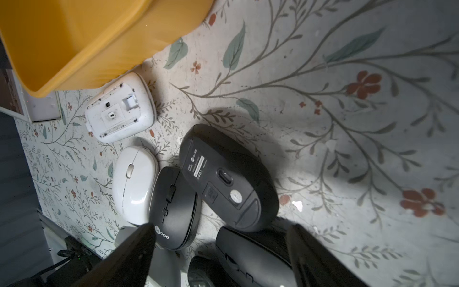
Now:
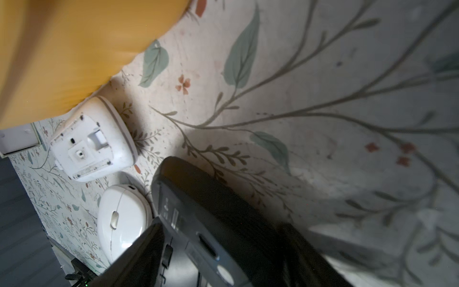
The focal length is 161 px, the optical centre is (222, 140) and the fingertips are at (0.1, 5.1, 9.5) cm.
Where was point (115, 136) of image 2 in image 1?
[143, 100]
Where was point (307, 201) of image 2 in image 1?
[269, 143]
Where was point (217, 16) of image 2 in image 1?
[221, 26]
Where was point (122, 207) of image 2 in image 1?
[137, 161]
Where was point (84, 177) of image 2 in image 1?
[110, 135]
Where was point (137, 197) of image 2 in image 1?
[150, 154]
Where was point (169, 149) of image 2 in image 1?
[179, 114]
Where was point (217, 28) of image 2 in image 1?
[220, 33]
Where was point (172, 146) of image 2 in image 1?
[182, 112]
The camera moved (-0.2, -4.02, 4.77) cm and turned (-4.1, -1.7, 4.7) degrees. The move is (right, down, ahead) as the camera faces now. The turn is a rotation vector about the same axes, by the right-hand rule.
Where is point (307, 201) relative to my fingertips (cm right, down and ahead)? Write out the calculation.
Same point in image 1: (269, 143)
Lens distortion: small
With the camera's turn undone = (269, 143) rotated by (4.1, 1.7, -4.7) degrees = (274, 127)
Disparity in y = 127 - 201 = -74 px
Pixels from centre = 127 - 140 = -13 px
Depth = (focal length * move down - pixels from centre * move ahead) / disparity = (161 * (-4.02) - (-13) * 4.77) / (-74) = (-647.22 - (-62.01)) / (-74) = -585.21 / (-74) = 7.9 cm
Right of the camera: about 4.2 cm
Down from the camera: about 2.8 cm
From the fingertips = (right, down, depth) - fingertips = (4.2, 2.8, 7.9) - (0.1, 5.1, 9.5) = (4.1, -2.3, -1.6) cm
Is that point where the fingertips would close? no
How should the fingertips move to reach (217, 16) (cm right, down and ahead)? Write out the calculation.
Same point in image 1: (221, 26)
Lens distortion: small
With the camera's turn undone = (221, 26) rotated by (4.1, 1.7, -4.7) degrees = (216, 8)
Disparity in y = 8 - 16 = -8 px, too small to triangulate
Depth: about 7.8 cm
Right of the camera: about -0.2 cm
Down from the camera: about -5.6 cm
From the fingertips = (right, down, depth) - fingertips = (-0.2, -5.6, 7.8) - (0.1, 5.1, 9.5) = (-0.3, -10.7, -1.7) cm
Is that point where the fingertips would close? no
